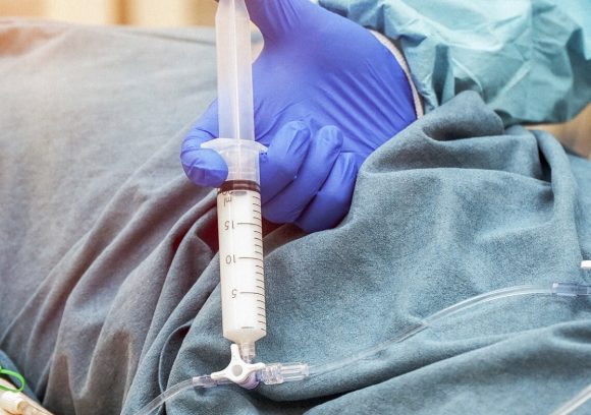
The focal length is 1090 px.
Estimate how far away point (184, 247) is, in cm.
57.4
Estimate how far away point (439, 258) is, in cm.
52.5
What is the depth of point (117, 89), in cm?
70.4
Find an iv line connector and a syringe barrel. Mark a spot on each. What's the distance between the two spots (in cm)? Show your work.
Iv line connector: pixel (259, 371), depth: about 50.6 cm
Syringe barrel: pixel (242, 242), depth: about 51.7 cm
Difference in the image plane: about 6.0 cm
Depth difference = 51.7 - 50.6 = 1.1 cm
Straight-line distance = sqrt(difference in the image plane^2 + depth difference^2) = sqrt(6.0^2 + 1.1^2) = 6.1 cm
